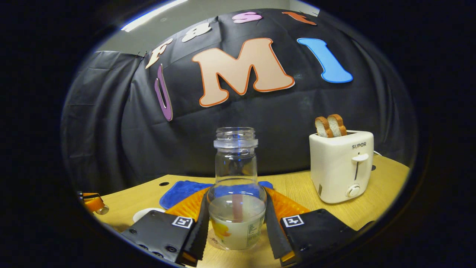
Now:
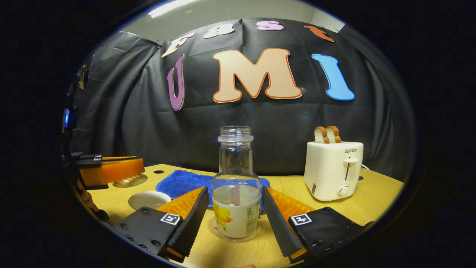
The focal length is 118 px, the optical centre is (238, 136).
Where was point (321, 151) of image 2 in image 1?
[326, 148]
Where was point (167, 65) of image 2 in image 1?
[152, 76]
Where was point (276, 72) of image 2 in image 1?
[261, 63]
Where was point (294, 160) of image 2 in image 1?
[298, 155]
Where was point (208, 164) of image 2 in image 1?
[210, 170]
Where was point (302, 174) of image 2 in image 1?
[308, 170]
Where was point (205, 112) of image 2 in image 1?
[196, 118]
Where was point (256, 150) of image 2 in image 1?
[255, 150]
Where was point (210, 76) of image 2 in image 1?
[194, 80]
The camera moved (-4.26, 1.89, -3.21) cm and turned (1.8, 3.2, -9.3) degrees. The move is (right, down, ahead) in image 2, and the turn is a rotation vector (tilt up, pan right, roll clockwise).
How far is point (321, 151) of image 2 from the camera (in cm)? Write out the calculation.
In image 1: (326, 148)
Lens distortion: too large to triangulate
Depth ~ 23.3 cm
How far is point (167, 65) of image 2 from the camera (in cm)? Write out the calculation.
In image 1: (152, 76)
Lens distortion: too large to triangulate
Depth ~ 57.3 cm
